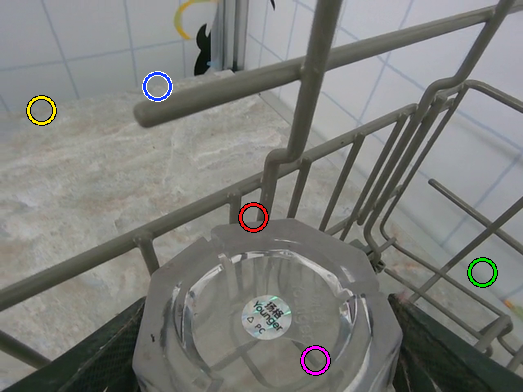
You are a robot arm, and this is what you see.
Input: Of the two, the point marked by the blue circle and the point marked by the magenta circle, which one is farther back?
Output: The point marked by the blue circle
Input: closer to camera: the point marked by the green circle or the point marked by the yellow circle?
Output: The point marked by the green circle
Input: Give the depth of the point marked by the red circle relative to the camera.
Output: 29.9cm
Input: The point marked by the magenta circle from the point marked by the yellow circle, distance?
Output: 42.8cm
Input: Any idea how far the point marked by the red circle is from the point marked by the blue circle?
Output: 25.7cm
